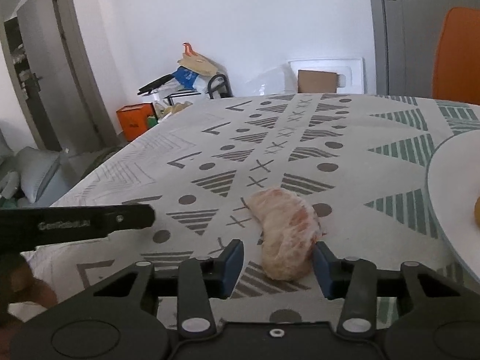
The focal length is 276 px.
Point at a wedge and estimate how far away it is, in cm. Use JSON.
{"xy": [287, 237], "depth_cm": 17.1}
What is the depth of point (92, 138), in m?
2.429
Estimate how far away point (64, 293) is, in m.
0.173
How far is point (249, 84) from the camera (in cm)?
168.1
